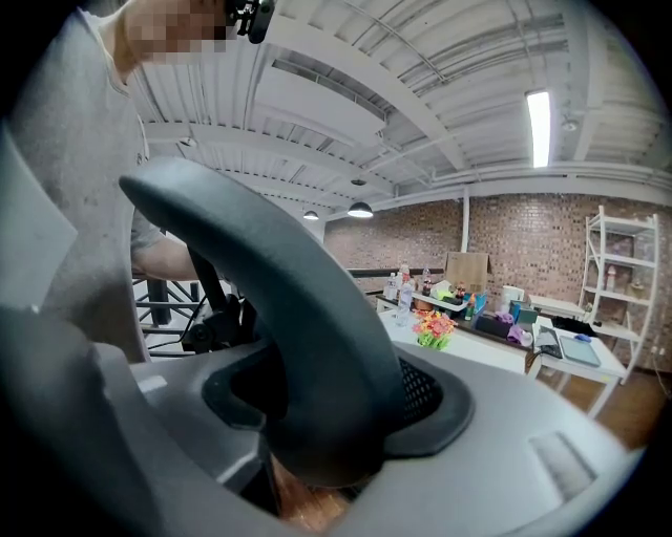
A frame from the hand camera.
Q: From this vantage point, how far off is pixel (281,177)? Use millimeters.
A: 3911 mm
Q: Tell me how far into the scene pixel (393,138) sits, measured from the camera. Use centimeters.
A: 205.0 cm
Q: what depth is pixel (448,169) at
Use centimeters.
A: 250.5 cm
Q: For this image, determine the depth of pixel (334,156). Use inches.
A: 109.8 in
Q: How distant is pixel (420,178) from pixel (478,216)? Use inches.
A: 51.3 in
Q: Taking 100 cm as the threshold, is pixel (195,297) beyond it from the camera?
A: yep
